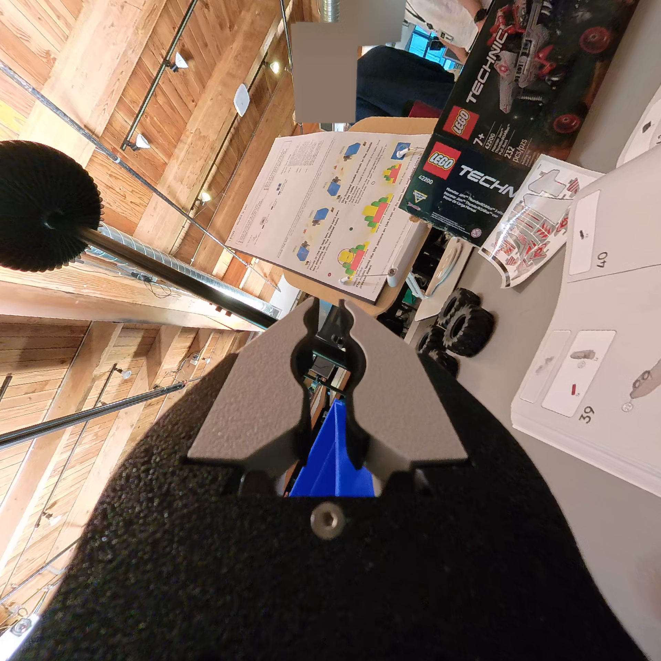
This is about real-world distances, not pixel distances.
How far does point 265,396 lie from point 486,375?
236 millimetres

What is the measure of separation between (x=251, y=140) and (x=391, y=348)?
17.902 ft

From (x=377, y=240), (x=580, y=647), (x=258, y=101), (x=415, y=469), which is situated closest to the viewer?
(x=580, y=647)

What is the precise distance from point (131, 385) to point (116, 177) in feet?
10.005

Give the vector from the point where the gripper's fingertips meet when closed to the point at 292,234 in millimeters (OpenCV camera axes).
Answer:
(-74, -171, 385)

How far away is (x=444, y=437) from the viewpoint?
6.9 cm

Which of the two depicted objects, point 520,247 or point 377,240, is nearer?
point 520,247

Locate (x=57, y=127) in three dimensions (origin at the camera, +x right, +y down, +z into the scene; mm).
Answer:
(-1873, -1392, 1902)

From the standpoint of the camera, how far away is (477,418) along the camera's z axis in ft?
0.242

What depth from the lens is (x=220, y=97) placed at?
321.8cm

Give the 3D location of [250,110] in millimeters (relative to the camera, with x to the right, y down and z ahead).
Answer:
(-1187, -3246, 4095)

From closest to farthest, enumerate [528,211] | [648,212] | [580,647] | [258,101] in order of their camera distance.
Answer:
[580,647]
[648,212]
[528,211]
[258,101]

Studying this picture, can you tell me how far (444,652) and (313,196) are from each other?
0.581m

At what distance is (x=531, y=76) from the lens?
29.4 cm

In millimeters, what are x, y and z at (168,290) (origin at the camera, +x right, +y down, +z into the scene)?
(-1950, -479, 3339)

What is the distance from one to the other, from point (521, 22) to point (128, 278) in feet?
10.595

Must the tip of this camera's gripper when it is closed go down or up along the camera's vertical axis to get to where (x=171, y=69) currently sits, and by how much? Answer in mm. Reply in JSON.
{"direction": "up", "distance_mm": 2453}

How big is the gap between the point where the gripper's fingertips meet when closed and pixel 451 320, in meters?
0.222

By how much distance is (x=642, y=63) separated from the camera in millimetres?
240

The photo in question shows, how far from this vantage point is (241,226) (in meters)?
0.644

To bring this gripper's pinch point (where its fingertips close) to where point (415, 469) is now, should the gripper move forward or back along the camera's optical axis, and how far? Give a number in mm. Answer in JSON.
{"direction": "back", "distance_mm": 90}

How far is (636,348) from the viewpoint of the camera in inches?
5.39

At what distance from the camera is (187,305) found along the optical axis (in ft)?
12.482

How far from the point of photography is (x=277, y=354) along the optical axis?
96mm

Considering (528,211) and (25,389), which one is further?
(25,389)

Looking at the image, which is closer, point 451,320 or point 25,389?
point 451,320

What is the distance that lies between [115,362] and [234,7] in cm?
451.6
